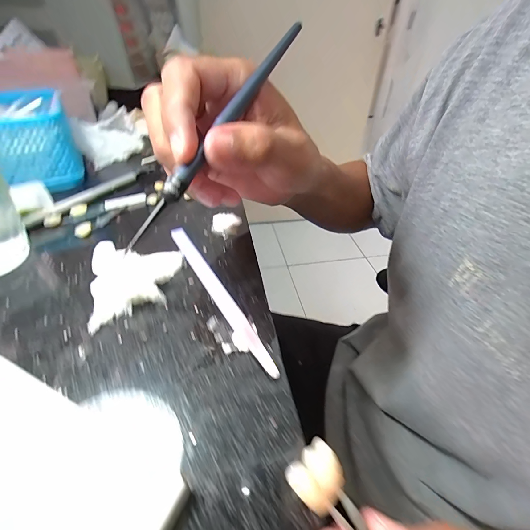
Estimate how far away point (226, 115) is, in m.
0.138
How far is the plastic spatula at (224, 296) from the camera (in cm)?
18.4
